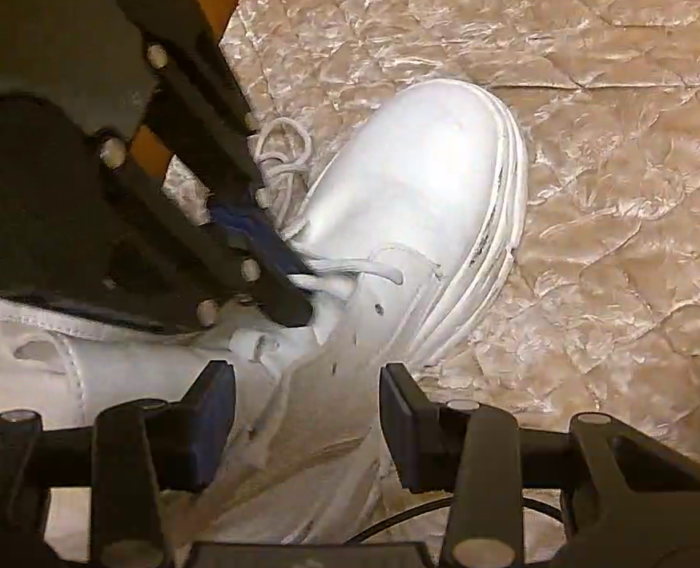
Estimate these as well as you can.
Operator: I'd like the distance from the camera to point (699, 134). Give it in cm.
Robot: The depth is 25.9 cm.
Operator: I'd like to know the distance between point (361, 43) and point (691, 378). Give it in cm.
Robot: Around 32.1 cm, point to point.
Operator: Estimate how far from the lens point (267, 82) is. Give it in cm.
Robot: I'd say 47.5 cm.
Operator: Tell me the distance from the viewpoint to point (529, 238). Give it in cm.
Robot: Close to 30.0 cm.
